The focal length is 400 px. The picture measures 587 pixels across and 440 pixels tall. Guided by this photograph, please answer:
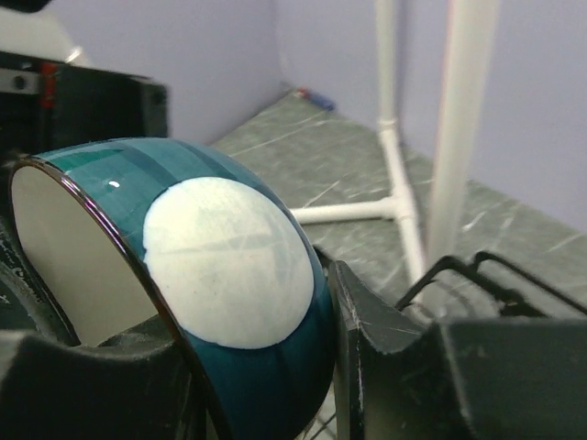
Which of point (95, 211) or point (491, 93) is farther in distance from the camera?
point (491, 93)

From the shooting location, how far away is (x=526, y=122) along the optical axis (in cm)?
52.9

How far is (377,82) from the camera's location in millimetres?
696

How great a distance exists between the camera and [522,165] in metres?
0.571

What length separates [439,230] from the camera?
335 mm

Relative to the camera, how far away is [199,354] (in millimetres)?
79

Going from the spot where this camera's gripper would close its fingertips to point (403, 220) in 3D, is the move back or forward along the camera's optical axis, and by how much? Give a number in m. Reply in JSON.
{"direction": "forward", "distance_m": 0.441}

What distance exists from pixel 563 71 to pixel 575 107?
4.7 cm

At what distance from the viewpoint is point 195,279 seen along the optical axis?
80mm

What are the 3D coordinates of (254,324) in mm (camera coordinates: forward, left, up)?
(84, 8, -22)

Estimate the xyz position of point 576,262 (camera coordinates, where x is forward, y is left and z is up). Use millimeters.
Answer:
(525, -385, -58)

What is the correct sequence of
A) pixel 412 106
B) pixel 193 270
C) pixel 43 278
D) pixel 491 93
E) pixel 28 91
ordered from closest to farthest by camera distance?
pixel 193 270 → pixel 43 278 → pixel 28 91 → pixel 491 93 → pixel 412 106

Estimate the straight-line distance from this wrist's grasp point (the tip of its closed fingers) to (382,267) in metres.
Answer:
0.448

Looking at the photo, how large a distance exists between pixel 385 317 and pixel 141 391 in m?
0.052

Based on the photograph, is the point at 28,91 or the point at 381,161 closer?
the point at 28,91

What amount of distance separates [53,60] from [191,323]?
175mm

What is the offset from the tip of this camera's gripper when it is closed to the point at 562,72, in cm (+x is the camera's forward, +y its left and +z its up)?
(30.8, -32.1, 19.3)

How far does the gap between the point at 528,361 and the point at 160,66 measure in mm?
770

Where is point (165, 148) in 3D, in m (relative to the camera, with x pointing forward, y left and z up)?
(0.101, 0.032, 0.018)

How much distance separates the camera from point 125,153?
9.6cm

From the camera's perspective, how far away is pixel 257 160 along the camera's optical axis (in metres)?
0.773

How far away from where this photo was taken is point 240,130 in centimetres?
84.6

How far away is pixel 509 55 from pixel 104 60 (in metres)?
0.595

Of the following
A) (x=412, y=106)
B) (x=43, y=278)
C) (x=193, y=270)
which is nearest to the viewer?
(x=193, y=270)

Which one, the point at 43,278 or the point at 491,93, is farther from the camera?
the point at 491,93

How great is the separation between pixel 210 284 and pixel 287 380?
28 millimetres

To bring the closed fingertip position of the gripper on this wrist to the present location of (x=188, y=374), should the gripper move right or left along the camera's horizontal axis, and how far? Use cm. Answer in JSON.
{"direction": "left", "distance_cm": 1.9}
